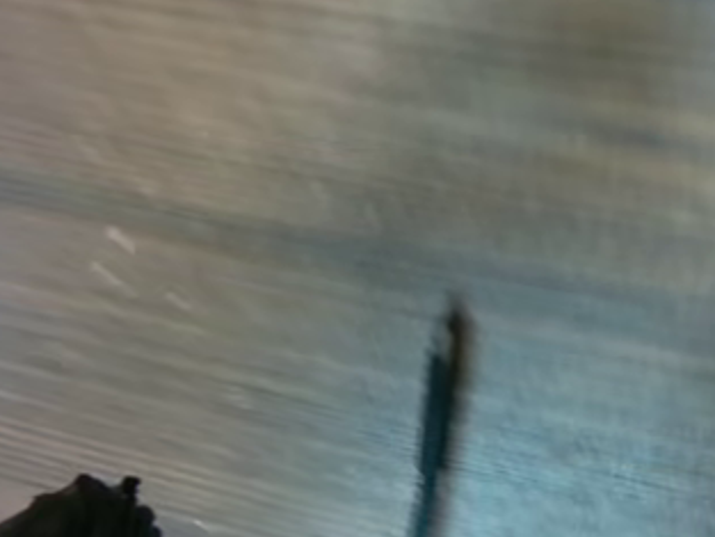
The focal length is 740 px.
[INFO] measured distance the surface at column 252, row 236 to the surface at column 245, row 261: 7 mm
[INFO] the surface at column 245, row 261 camera range: 185 mm
[INFO] distance from camera to the surface at column 225, row 17: 168 mm
[INFO] the surface at column 391, row 199 observed depth: 167 mm
[INFO] farther from viewpoint the surface at column 252, row 236 vs the surface at column 565, row 110: The surface at column 252, row 236
[INFO] the surface at column 101, row 284 distance to camera: 201 mm
